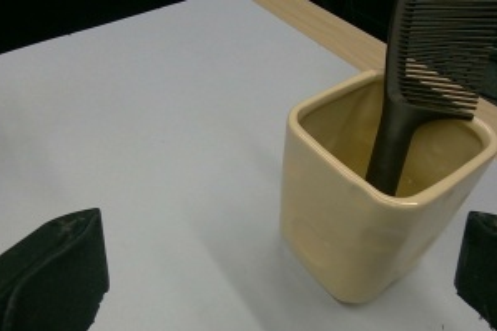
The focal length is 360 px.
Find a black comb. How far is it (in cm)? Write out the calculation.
Location: (442, 29)
Opposite edges: (384, 85), (476, 103)
Size in the image = sqrt((476 - 384)^2 + (103 - 85)^2) = 94 px
Physical size: about 4.6 cm
Distance = focal length * physical size / size in the image = 360 * 4.6 / 94 = 17.6 cm
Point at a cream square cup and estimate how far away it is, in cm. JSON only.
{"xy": [359, 233], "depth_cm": 16.8}
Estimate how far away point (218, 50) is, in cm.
42.8
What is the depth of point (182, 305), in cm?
23.5
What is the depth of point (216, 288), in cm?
24.2
